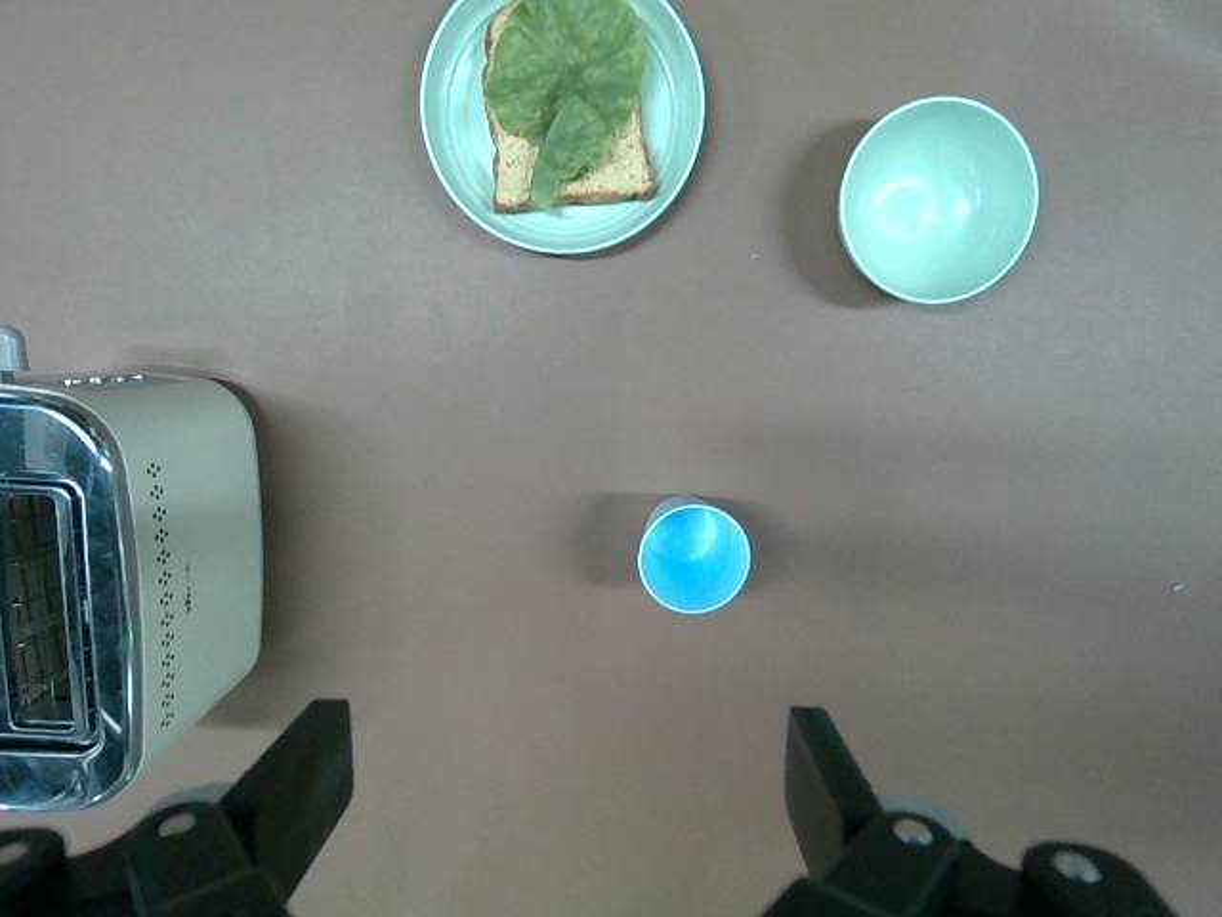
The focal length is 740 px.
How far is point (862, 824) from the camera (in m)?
0.112
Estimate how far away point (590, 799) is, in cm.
62.8
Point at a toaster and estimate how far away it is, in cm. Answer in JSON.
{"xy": [128, 469], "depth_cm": 41.2}
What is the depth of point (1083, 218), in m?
0.551
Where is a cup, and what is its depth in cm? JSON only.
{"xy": [694, 558], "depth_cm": 58.5}
